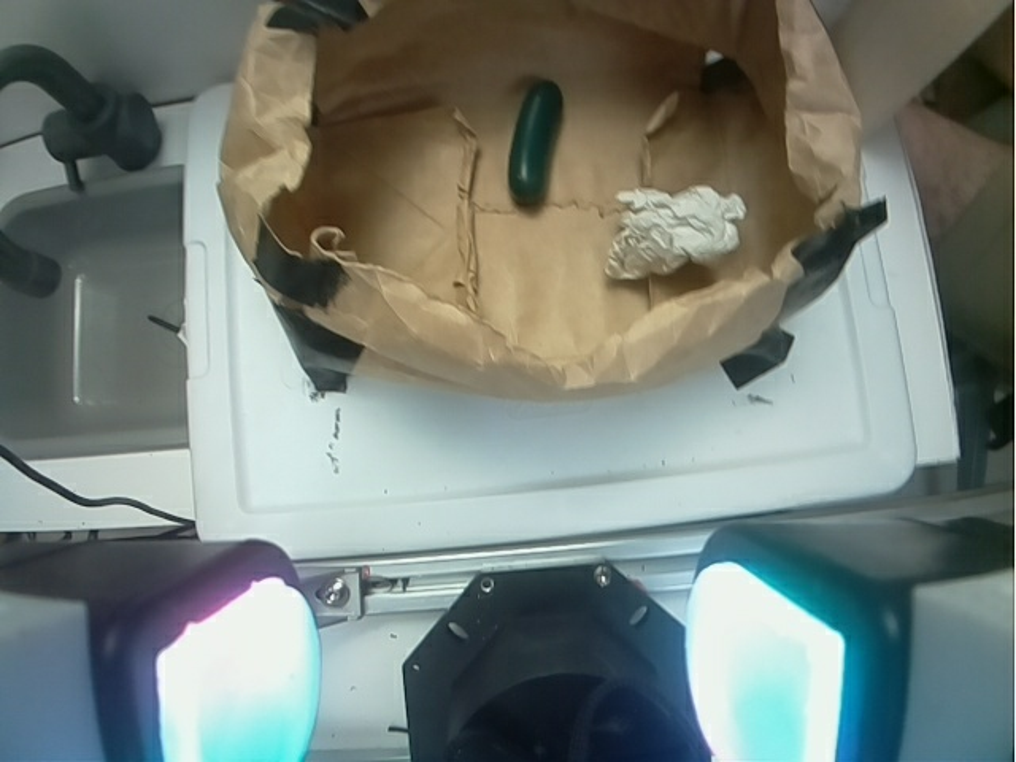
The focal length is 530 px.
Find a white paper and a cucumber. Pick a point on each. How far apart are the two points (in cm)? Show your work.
White paper: at (677, 229), depth ≈ 24.4 cm
Cucumber: at (537, 142), depth ≈ 28.5 cm
Offset in the image plane ≈ 8.6 cm
Depth offset = 28.5 − 24.4 = 4.1 cm
Total distance = √(offset in the image plane² + depth offset²) = √(8.6² + 4.1²) = 9.5 cm
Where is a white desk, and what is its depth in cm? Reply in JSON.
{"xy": [556, 443], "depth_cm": 28.1}
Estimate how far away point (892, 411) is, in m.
0.275
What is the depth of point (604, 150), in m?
0.302
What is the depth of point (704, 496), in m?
0.274
